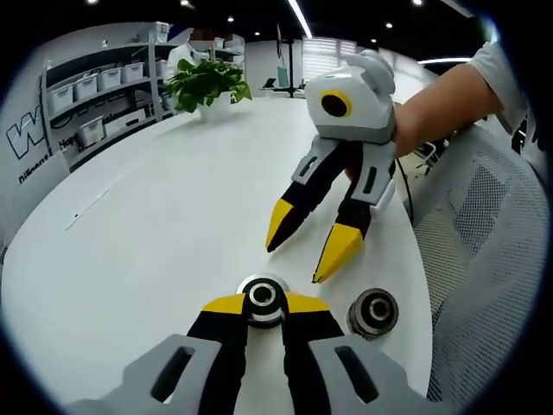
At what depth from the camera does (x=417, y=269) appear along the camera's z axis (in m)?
0.151

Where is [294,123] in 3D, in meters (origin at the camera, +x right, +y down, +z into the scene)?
(0.075, -0.317, 0.608)

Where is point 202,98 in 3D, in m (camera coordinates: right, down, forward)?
(-0.277, -0.442, 0.582)

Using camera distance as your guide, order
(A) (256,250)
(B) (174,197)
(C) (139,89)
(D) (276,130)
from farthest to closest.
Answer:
1. (C) (139,89)
2. (D) (276,130)
3. (B) (174,197)
4. (A) (256,250)

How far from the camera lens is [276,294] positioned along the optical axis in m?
0.124

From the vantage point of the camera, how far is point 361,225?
0.395 feet

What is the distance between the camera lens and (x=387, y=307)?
4.23 inches

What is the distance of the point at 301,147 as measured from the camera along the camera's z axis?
405 millimetres

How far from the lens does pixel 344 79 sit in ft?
0.337

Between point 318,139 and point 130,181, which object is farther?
point 130,181

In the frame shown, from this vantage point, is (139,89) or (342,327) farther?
(139,89)

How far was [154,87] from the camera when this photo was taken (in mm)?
1532

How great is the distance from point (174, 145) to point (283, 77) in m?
1.733

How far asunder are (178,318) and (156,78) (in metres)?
2.616

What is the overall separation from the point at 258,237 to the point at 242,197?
0.255ft

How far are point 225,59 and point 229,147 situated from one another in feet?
14.233

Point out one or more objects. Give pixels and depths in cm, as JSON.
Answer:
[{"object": "metal wheel", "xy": [262, 296], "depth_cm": 12.2}]

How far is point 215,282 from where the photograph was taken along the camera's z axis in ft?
0.494
